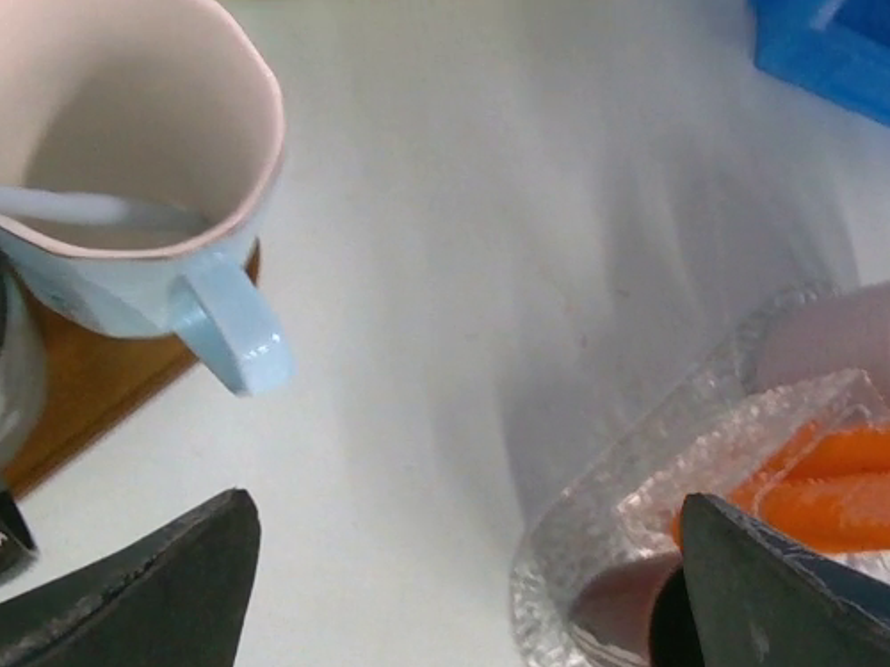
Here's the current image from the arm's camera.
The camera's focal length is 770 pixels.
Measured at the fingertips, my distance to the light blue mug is 7 inches.
